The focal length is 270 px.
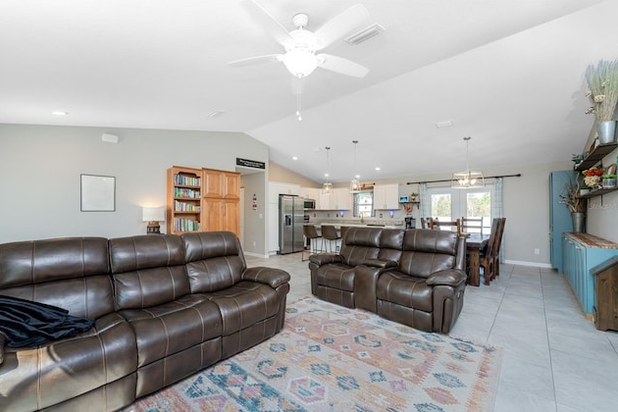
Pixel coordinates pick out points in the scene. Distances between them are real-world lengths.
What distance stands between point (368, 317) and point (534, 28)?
11.6ft

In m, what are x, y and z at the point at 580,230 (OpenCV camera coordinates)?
(4.92, 0.43, 4.84)

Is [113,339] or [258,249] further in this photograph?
[258,249]

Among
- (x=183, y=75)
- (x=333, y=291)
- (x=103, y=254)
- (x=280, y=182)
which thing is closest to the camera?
(x=103, y=254)

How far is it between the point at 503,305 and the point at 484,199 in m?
3.98

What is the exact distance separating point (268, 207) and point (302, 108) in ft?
11.0

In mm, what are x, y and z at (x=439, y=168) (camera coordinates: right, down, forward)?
(3469, -1003, 7080)

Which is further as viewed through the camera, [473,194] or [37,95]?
[473,194]

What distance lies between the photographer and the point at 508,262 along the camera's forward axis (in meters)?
6.42

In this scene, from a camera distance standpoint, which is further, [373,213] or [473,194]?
[373,213]

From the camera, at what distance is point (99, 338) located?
165 cm

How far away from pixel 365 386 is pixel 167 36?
3.19m

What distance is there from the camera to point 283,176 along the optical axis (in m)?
8.60

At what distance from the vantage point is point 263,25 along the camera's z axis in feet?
5.88

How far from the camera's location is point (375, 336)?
8.97ft

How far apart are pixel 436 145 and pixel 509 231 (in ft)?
9.36

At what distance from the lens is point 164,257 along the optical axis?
2568 millimetres

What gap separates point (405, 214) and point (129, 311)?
745 cm

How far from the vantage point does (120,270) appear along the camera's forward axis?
91.4 inches

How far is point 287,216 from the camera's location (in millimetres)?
8190

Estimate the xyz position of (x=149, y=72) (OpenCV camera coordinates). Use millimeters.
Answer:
(-1677, -1410, 2824)

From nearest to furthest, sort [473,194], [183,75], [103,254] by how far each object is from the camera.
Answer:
[103,254] < [183,75] < [473,194]

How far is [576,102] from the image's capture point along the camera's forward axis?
3.94 metres
